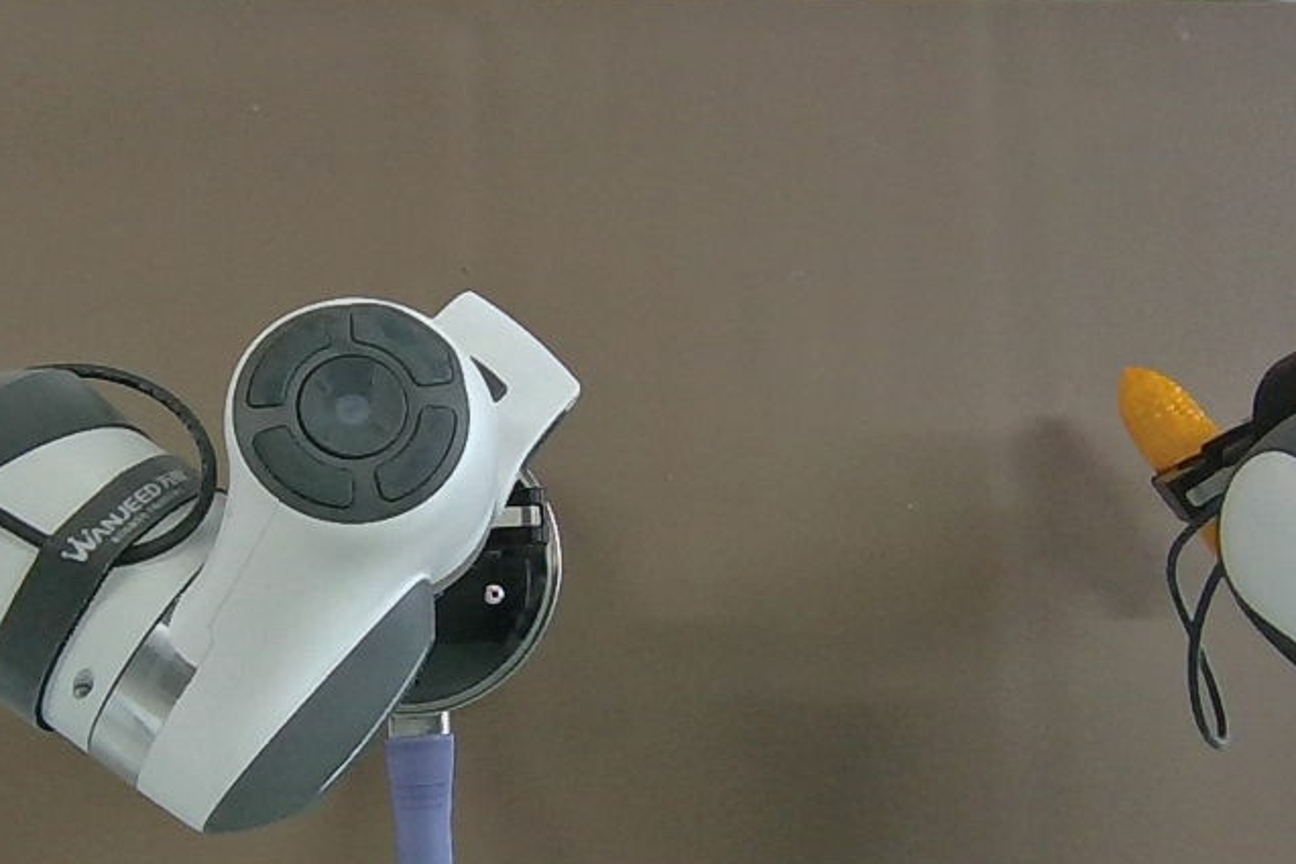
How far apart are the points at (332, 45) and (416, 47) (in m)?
0.06
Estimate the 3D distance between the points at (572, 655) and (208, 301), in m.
0.33
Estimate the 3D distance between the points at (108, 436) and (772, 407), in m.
0.55
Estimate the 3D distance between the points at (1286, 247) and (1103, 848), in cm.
41.0
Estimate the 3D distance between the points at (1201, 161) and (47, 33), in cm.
77.0
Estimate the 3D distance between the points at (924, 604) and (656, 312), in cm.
25.2
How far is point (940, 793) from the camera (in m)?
0.86
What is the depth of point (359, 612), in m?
0.42
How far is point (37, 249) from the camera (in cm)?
90.3
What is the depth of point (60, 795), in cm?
85.6
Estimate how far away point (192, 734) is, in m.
0.42
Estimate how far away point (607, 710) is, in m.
0.87
